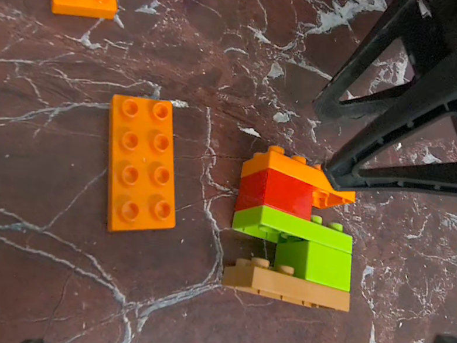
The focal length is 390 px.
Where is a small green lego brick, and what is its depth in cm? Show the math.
Pixel: (322, 265)
Opposite edges: (275, 251), (351, 273)
Apparent size = √((351 - 275)² + (273 - 251)²) = 79 px
True size ≈ 4.6 cm
Distance from the camera = focal length × true size / apparent size = 390 × 4.6 / 79 = 22.7 cm
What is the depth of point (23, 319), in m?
0.17
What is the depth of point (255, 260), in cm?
21.7
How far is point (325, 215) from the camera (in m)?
0.28
